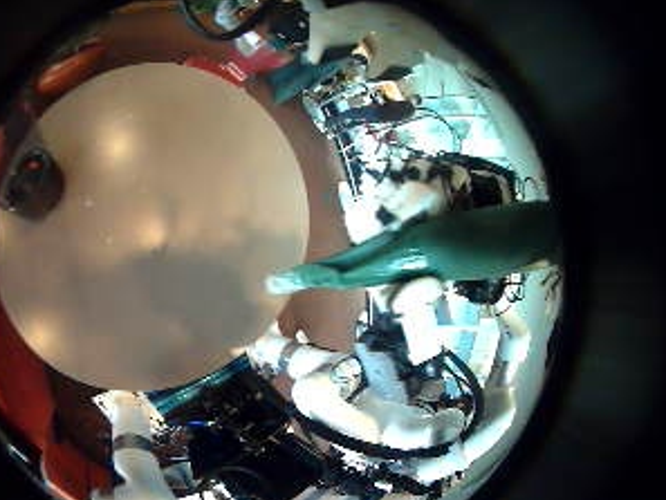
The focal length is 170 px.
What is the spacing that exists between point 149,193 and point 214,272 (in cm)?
21.3

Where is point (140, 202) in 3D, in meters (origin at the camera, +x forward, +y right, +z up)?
(0.162, -0.322, 0.107)

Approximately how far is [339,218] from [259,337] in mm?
2472

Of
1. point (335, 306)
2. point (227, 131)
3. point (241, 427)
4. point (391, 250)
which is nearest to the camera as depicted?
point (391, 250)

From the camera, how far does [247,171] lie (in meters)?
0.387

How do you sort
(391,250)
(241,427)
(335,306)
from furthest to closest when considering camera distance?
(335,306) > (241,427) > (391,250)

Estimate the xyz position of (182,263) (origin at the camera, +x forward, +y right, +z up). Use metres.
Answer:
(0.229, -0.277, -0.017)

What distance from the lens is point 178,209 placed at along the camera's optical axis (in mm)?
229

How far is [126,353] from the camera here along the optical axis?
99 mm

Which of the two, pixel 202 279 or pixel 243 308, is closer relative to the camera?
pixel 202 279

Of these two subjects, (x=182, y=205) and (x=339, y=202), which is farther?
(x=339, y=202)

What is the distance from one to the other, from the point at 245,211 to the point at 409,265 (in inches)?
15.43

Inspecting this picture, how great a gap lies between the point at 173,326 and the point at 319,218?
2.088m

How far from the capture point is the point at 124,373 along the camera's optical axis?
0.262ft

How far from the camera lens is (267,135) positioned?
0.467 metres

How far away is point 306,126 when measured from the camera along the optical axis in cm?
232.7

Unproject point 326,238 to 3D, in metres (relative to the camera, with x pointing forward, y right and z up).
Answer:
(2.290, -0.084, 0.149)

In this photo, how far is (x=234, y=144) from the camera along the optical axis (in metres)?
0.357

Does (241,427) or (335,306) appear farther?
(335,306)

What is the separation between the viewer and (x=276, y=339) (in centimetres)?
42.0

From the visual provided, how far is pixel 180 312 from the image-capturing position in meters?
0.210

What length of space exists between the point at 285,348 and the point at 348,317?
2.497 meters

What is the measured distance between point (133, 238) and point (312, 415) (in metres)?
0.452
